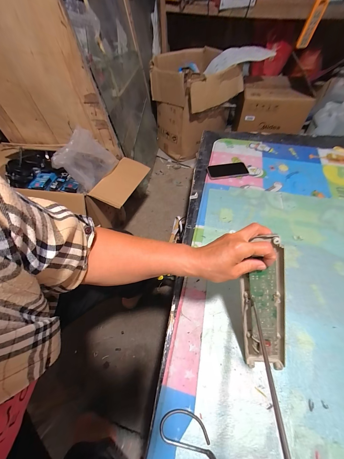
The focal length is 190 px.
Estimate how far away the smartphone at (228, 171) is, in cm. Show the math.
Opposite edges: (207, 173), (247, 168)
True span across the line of sight ~ 15.8 cm
Span in pixels = sqrt((247 - 207)**2 + (173 - 168)**2) = 40 px
Distance from the camera = focal length * true span / span in pixels = 190 * 15.8 / 40 = 75.0 cm
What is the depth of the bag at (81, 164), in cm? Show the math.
Opposite edges: (74, 130), (116, 166)
True span across the line of sight ~ 20.2 cm
Span in pixels = sqrt((116 - 74)**2 + (166 - 130)**2) = 55 px
Distance from the camera = focal length * true span / span in pixels = 190 * 20.2 / 55 = 69.8 cm
